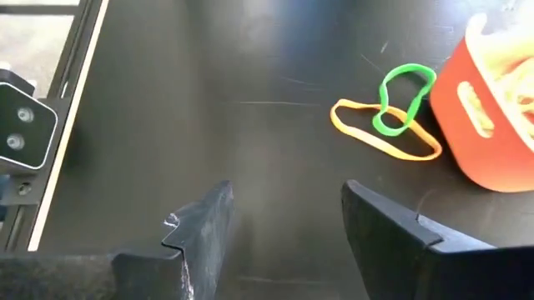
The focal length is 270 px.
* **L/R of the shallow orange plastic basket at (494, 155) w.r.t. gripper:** right
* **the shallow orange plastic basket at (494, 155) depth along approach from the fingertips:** 33 millimeters
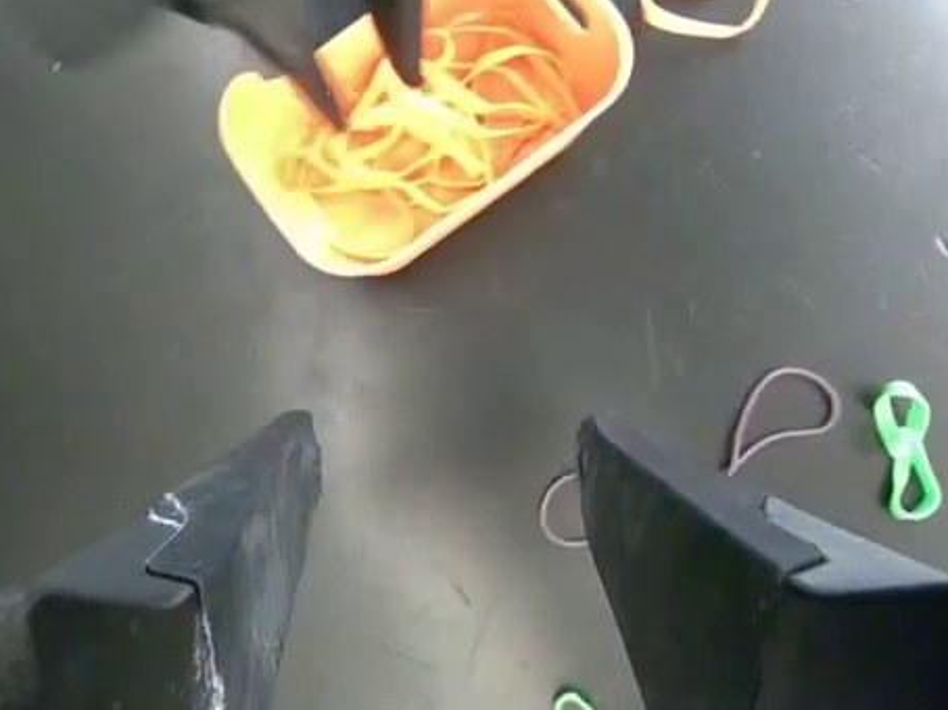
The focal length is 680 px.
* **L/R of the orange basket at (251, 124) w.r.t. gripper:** left
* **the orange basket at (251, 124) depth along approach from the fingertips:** 217 millimeters
